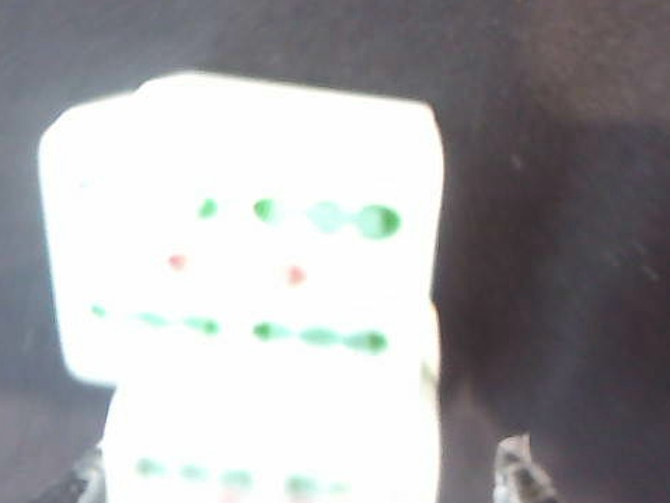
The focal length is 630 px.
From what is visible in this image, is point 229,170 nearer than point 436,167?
Yes

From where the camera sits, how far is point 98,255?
81 millimetres

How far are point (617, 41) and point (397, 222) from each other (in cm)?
5.6

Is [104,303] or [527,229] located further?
[527,229]

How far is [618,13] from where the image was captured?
0.099m

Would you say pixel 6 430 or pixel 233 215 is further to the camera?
pixel 6 430

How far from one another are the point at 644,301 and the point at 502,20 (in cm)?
5.8

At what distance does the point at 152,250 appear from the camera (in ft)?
0.261

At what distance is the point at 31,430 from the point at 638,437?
0.130m

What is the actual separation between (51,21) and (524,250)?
0.306ft

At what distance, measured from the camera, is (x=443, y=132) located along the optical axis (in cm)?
11.0

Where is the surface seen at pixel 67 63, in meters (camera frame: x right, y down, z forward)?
(-0.047, -0.033, 0.114)

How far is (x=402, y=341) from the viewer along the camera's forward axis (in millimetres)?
80

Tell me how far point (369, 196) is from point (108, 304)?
37 mm

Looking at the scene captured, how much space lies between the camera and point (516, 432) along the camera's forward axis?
132mm

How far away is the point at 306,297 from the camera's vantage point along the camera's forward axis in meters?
0.079

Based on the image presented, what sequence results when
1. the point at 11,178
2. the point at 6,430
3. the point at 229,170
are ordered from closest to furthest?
the point at 229,170
the point at 11,178
the point at 6,430

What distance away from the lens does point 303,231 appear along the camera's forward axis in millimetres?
76

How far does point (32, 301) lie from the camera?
134 millimetres

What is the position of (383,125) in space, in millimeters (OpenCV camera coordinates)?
(8, -20, 99)

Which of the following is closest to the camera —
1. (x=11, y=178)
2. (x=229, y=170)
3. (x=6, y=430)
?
(x=229, y=170)

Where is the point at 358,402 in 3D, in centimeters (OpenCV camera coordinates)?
(0.3, 2.0, 8.3)

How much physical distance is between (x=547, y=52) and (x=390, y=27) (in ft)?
0.087
